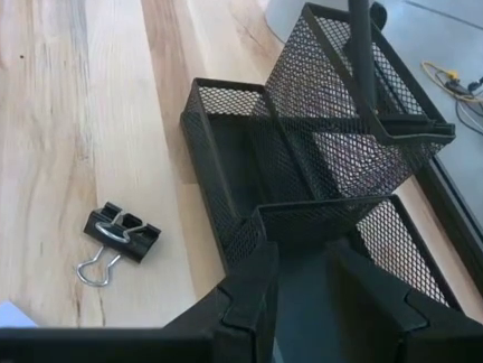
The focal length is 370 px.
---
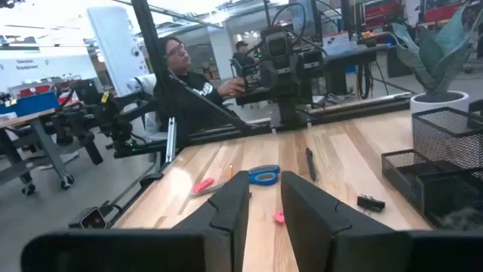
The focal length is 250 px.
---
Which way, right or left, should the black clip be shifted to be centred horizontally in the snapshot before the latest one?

right

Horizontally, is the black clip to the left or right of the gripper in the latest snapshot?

right

